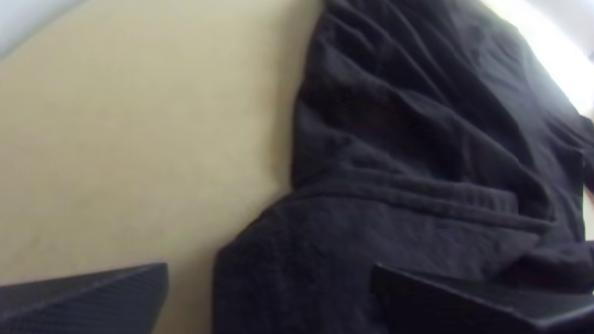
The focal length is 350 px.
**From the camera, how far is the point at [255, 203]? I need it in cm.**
18.7

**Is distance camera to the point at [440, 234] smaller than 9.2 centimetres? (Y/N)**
N

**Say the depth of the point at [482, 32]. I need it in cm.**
36.0

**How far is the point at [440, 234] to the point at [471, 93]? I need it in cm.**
15.0

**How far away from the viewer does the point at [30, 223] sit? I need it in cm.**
14.3

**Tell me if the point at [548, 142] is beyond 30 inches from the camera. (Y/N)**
N

